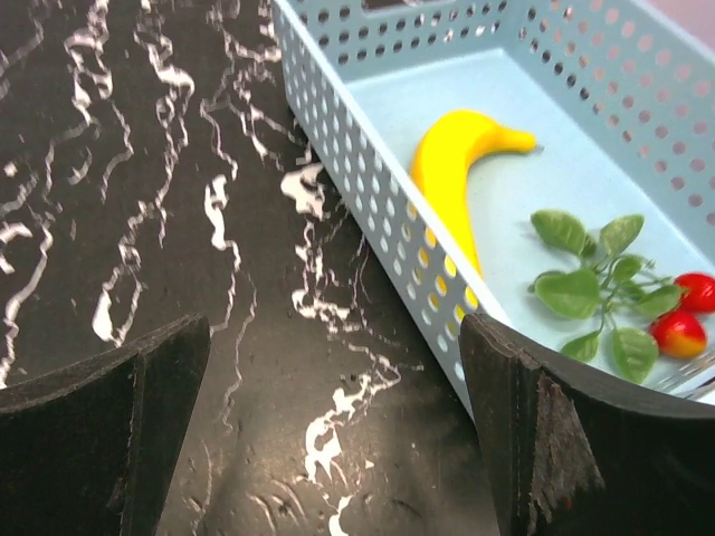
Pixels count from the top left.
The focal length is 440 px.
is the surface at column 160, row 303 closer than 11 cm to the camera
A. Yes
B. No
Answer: B
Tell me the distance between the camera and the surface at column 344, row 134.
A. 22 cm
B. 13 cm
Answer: A
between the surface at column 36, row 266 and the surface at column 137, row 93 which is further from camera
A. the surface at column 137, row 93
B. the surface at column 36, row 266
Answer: A
